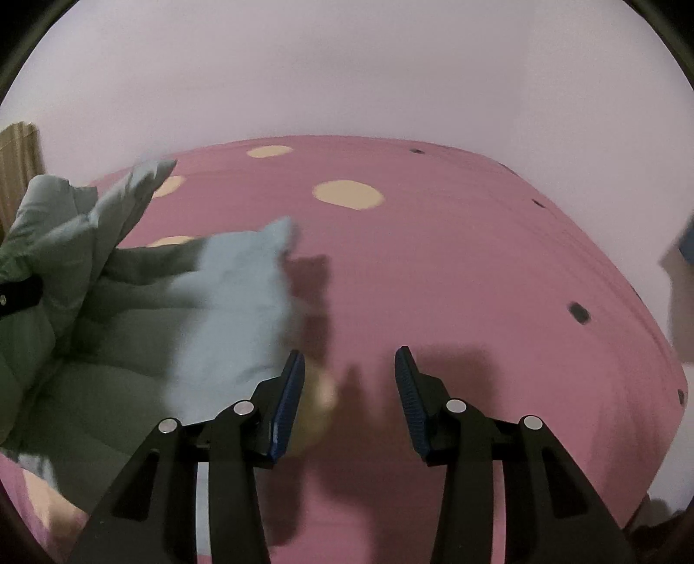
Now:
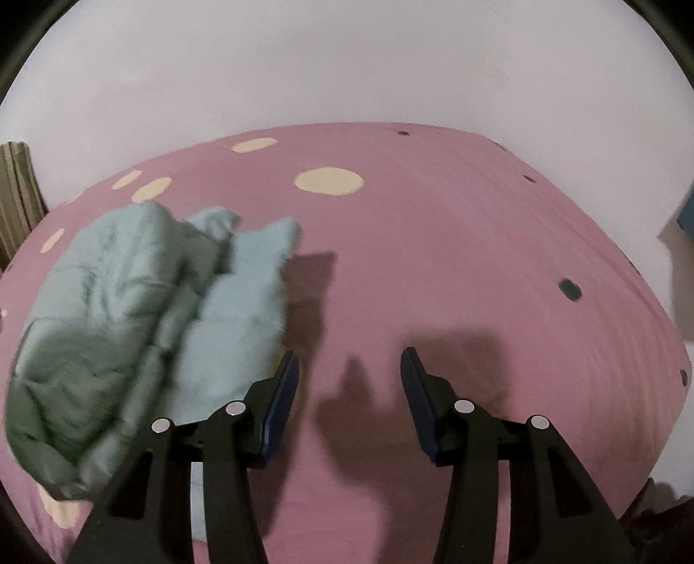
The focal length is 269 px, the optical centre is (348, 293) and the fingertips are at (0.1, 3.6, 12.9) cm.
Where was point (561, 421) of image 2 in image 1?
[564, 434]
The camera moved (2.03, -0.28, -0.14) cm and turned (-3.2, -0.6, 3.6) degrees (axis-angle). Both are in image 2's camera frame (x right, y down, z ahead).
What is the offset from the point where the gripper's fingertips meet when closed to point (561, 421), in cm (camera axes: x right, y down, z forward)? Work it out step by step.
Match in image 1: (564, 434)
Lens distortion: too large to triangulate
Estimated depth ≈ 15.3 cm
Right of the camera ≈ 17.9 cm
Down from the camera ≈ 10.8 cm
Offset = (right, down, depth) - fingertips = (17.9, 10.8, 15.3) - (0.1, 3.6, 12.9) = (17.8, 7.2, 2.4) cm
Is that point where the fingertips would close? no
